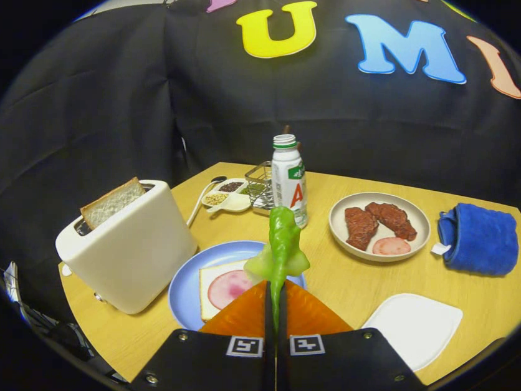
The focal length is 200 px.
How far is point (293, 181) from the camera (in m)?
0.351
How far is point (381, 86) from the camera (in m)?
0.447
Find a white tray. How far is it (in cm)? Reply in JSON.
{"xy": [415, 328], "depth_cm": 16.7}
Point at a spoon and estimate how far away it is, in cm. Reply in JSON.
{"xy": [234, 203], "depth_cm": 52.5}
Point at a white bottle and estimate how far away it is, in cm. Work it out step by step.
Location: (289, 178)
Edges: (271, 182), (305, 179)
Size in the image = sqrt((305 - 271)**2 + (182 - 179)**2) = 34 px
Real size ~ 6.1 cm
Depth = focal length * real size / size in the image = 200 * 6.1 / 34 = 35.9 cm
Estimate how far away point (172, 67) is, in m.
0.669
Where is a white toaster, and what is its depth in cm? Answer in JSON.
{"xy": [131, 250], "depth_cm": 22.6}
